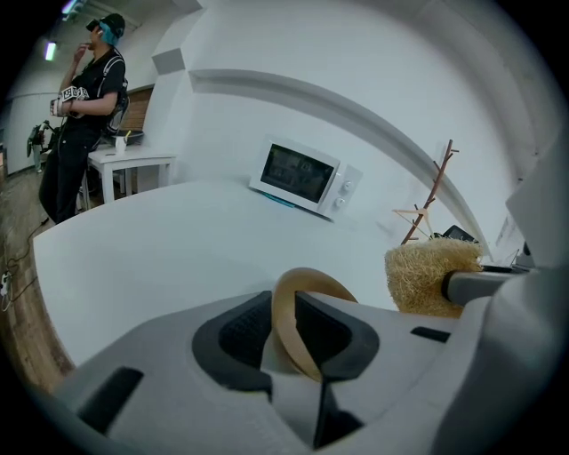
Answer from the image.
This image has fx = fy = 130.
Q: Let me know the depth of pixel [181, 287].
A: Somewhere near 12.3 centimetres.
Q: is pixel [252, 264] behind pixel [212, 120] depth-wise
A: no
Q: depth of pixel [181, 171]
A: Pixel [181, 171] sits about 102.6 centimetres away.
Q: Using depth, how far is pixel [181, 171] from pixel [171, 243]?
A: The distance is about 129.5 centimetres.
